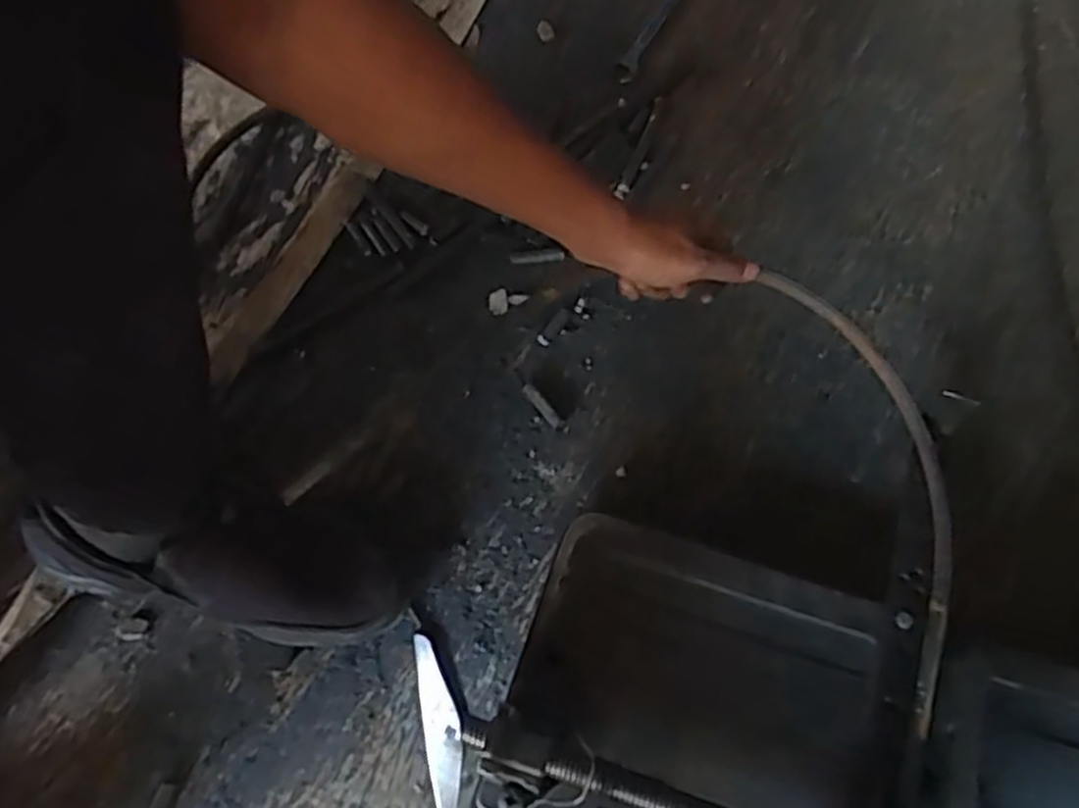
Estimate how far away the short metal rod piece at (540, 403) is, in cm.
65.0
